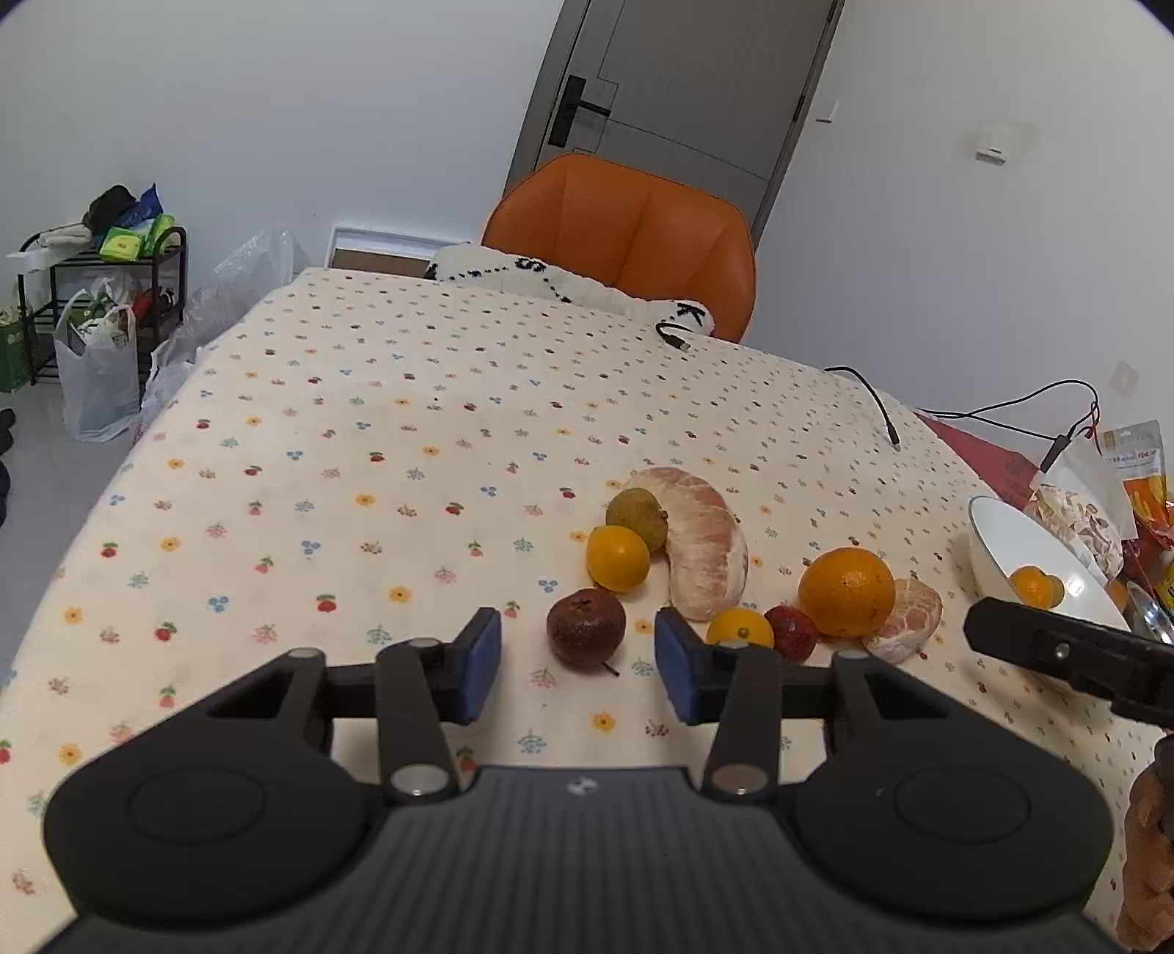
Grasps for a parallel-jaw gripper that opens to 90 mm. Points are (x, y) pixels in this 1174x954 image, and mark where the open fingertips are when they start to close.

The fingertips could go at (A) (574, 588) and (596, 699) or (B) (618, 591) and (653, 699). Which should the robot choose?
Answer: A

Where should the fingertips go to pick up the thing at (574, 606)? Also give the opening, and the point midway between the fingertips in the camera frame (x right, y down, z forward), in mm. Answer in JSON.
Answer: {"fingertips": [[517, 611], [643, 667]], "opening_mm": 47, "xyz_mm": [-1, 50, 180]}

